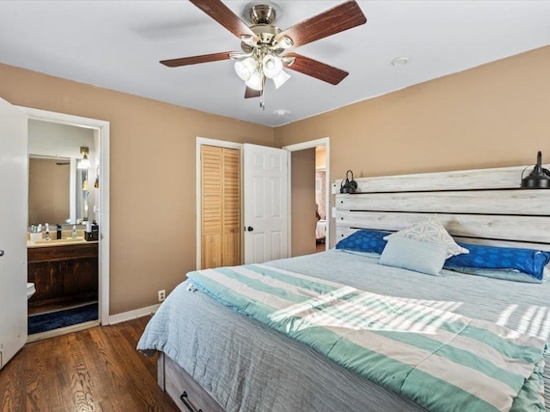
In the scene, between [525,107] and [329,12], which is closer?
[329,12]

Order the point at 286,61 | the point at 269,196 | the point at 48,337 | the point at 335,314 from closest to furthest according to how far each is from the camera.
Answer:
the point at 335,314 → the point at 286,61 → the point at 48,337 → the point at 269,196

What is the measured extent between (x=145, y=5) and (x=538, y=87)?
2870mm

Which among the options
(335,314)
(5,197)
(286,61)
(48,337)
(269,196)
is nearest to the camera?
(335,314)

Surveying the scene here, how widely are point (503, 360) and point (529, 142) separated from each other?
2.16m

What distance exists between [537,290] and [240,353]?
1770 millimetres

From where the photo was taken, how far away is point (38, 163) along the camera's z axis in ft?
12.7

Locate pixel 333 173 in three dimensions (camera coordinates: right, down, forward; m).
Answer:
(0.75, -0.42, 3.77)

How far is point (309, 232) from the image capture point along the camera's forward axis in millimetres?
5128

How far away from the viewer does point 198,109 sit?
373 cm

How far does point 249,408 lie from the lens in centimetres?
121

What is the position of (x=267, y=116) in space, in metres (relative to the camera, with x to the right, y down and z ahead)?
(-0.11, -1.23, 4.06)

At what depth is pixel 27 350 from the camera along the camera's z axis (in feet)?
8.33

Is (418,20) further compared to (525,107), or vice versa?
(525,107)

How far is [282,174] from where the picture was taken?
438cm

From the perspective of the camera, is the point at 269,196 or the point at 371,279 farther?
the point at 269,196

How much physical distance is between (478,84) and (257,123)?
2755 millimetres

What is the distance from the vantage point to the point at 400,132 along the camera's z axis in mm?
3126

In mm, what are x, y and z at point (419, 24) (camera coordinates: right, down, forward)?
(961, -1212, 1986)

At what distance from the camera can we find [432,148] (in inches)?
114

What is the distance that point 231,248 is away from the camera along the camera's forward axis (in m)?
4.16

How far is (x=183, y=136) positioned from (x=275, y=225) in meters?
1.74

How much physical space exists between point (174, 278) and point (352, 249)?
2.12 m
